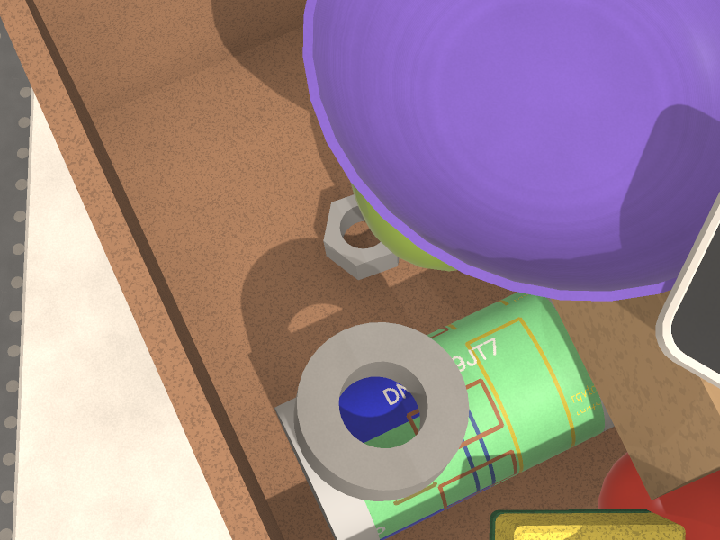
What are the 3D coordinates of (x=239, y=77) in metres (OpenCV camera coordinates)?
(-0.056, -0.090, 0.644)

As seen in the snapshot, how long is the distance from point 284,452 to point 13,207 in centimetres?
81.7

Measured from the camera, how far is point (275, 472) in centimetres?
57.1

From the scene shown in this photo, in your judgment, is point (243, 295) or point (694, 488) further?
point (243, 295)

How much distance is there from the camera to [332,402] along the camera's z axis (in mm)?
487

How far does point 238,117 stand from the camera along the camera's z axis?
2.086 ft

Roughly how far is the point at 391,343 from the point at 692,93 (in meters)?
0.14

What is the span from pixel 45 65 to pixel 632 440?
0.24m

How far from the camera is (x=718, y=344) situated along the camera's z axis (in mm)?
389

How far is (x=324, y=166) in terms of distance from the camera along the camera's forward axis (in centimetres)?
62.4

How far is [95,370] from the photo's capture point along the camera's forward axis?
0.60 meters

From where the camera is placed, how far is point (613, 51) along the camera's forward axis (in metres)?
0.46

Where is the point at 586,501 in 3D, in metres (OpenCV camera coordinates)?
(0.092, 0.095, 0.560)

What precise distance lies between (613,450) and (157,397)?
194 mm

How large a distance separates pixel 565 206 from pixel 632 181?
2.4cm

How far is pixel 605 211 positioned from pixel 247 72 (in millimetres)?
252

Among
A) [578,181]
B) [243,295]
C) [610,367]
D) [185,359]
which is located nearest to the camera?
[185,359]

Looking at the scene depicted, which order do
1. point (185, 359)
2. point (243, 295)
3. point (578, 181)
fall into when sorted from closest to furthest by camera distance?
point (185, 359), point (578, 181), point (243, 295)

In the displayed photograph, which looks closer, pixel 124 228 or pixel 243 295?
pixel 124 228

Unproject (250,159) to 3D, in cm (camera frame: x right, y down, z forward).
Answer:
(-5.0, -5.0, 62.7)

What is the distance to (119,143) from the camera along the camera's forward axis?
63.4 cm

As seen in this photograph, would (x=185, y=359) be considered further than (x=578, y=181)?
No

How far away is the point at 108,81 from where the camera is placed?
62.0cm
